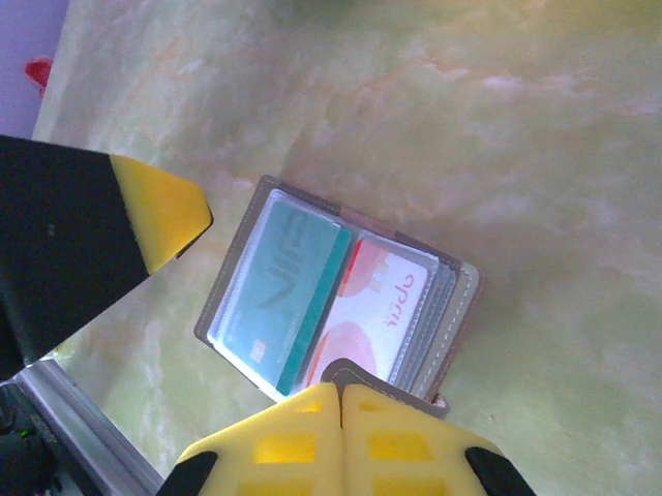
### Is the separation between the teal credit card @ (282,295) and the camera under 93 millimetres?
Nope

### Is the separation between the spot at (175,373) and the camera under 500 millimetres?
Yep

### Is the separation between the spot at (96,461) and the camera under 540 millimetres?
Yep

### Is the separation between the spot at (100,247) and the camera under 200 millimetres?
Yep

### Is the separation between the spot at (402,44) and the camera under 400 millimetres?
Yep

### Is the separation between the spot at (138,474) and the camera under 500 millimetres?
Yep

